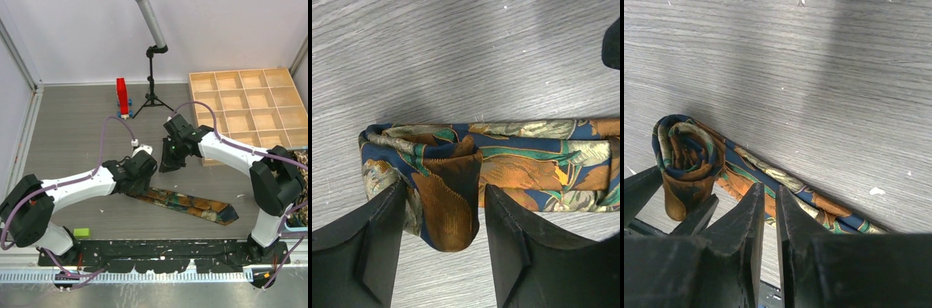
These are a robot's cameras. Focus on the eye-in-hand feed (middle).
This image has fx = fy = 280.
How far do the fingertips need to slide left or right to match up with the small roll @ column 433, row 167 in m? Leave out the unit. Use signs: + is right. -0.004
